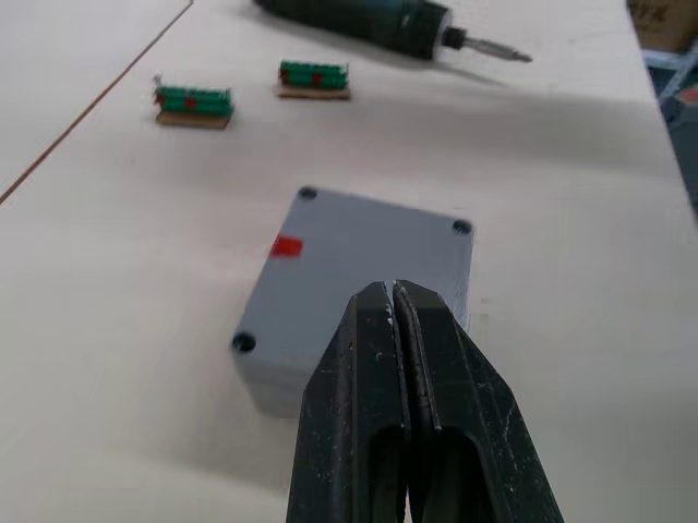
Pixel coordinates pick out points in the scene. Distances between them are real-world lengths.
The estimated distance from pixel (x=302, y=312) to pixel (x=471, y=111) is 23 cm.
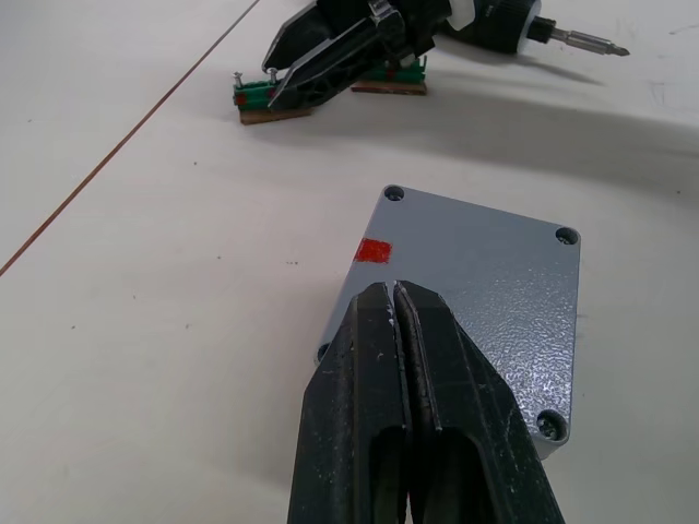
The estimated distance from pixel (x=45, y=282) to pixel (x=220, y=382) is 10 cm.
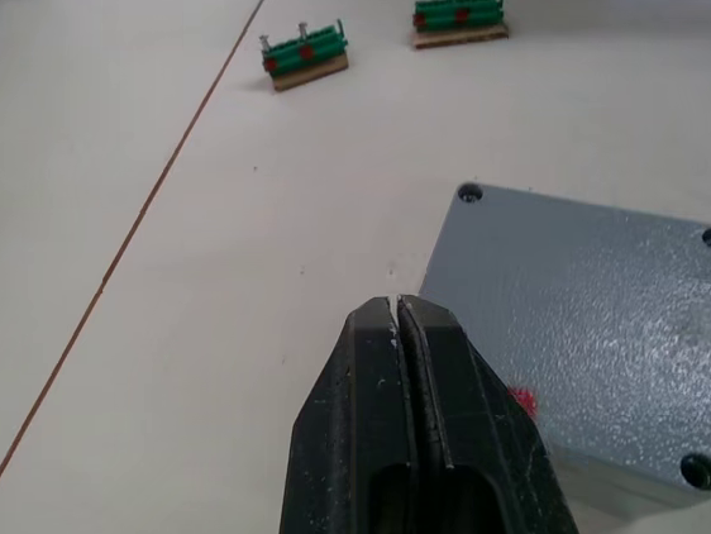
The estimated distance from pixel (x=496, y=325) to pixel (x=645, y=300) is 4 cm.
